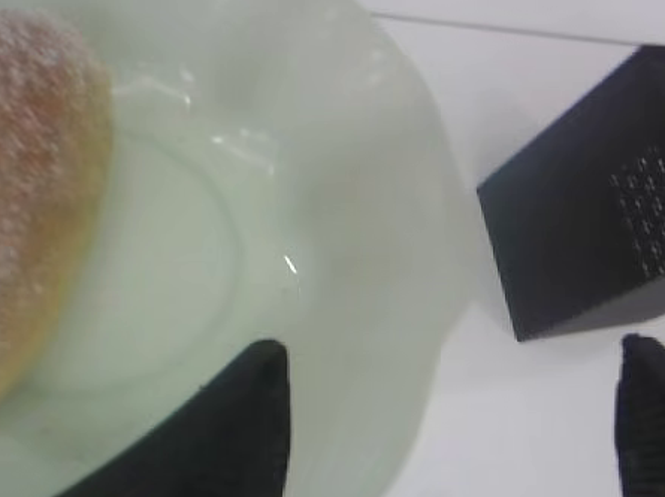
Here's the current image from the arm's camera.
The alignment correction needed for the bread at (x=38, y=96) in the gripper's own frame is 11.3 cm left and 2.6 cm up.
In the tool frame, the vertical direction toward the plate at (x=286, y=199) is down.
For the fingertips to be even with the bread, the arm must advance 9.7 cm.
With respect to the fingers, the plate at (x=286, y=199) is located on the left.
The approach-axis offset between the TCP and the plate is 14.5 cm.
